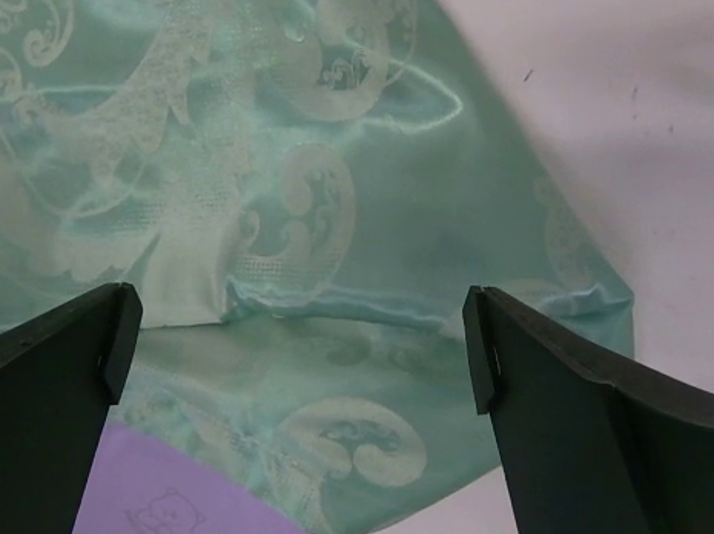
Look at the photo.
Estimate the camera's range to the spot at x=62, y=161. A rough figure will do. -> about 29 cm
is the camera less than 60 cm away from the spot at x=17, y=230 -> yes
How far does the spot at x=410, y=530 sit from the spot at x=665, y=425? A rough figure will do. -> about 29 cm
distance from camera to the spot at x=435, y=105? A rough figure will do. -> about 27 cm
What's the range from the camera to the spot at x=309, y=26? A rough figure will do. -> about 26 cm
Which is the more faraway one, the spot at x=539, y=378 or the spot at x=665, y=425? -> the spot at x=539, y=378
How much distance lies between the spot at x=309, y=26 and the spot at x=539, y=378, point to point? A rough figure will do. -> about 21 cm
